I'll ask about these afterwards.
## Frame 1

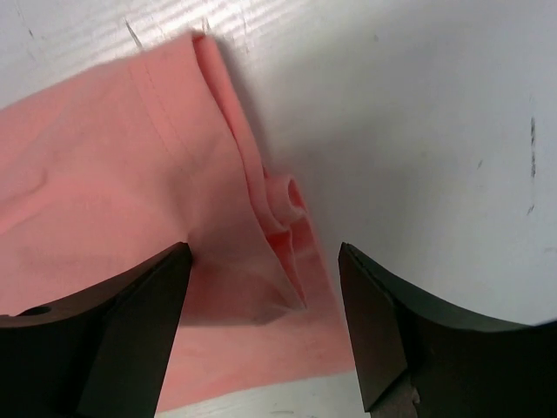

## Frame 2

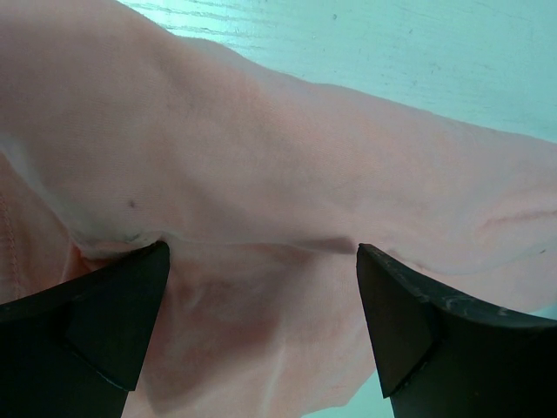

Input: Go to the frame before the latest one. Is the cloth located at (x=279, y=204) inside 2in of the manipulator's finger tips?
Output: yes
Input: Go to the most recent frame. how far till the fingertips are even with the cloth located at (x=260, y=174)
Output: approximately 1.2in
